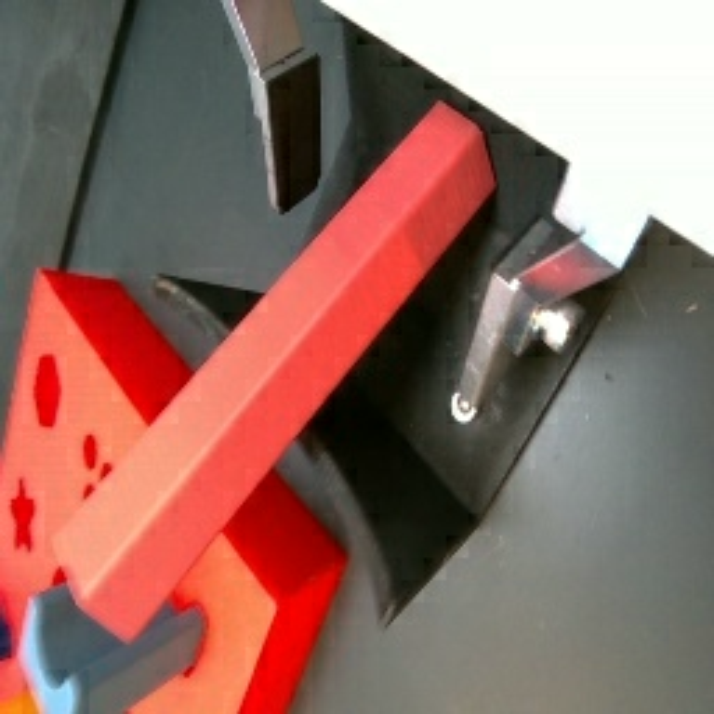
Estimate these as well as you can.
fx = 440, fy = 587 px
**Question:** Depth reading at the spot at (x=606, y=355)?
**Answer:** Roughly 5.8in.

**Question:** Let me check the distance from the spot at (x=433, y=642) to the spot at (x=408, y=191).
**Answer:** 5.3in or so.

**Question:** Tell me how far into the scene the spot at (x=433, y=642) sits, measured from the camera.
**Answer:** The depth is 7.1in.

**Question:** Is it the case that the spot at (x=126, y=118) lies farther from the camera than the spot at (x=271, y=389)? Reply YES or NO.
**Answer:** YES

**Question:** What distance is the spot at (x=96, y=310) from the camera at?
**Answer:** Approximately 10.4in.

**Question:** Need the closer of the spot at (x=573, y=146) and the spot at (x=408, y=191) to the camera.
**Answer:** The spot at (x=573, y=146) sits closer.

